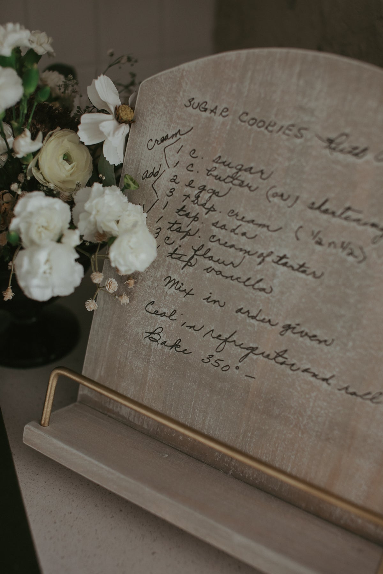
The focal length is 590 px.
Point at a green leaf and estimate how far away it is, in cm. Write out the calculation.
Location: (106, 171)
Edge pixels: (101, 150), (111, 185)
Apparent size = sqrt((111 - 101)^2 + (185 - 150)^2) = 36 px
Actual size ≈ 3.1 cm
Distance = focal length * actual size / apparent size = 590 * 3.1 / 36 = 50.8 cm
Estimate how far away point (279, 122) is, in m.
0.424
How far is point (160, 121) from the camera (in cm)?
47.2
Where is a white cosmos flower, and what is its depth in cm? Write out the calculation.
Location: (106, 121)
Edge pixels: (101, 74), (112, 164)
Apparent size = sqrt((112 - 101)^2 + (164 - 74)^2) = 91 px
Actual size ≈ 7.3 cm
Distance = focal length * actual size / apparent size = 590 * 7.3 / 91 = 47.3 cm
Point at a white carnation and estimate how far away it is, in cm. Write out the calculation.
Location: (48, 271)
Edge pixels: (16, 273), (82, 268)
Apparent size = sqrt((82 - 16)^2 + (273 - 268)^2) = 66 px
Actual size ≈ 4.9 cm
Distance = focal length * actual size / apparent size = 590 * 4.9 / 66 = 43.8 cm
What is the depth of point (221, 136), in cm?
44.7
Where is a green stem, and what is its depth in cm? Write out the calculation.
Location: (13, 264)
Edge pixels: (8, 286), (19, 245)
Apparent size = sqrt((19 - 8)^2 + (286 - 245)^2) = 42 px
Actual size ≈ 3.4 cm
Distance = focal length * actual size / apparent size = 590 * 3.4 / 42 = 47.8 cm
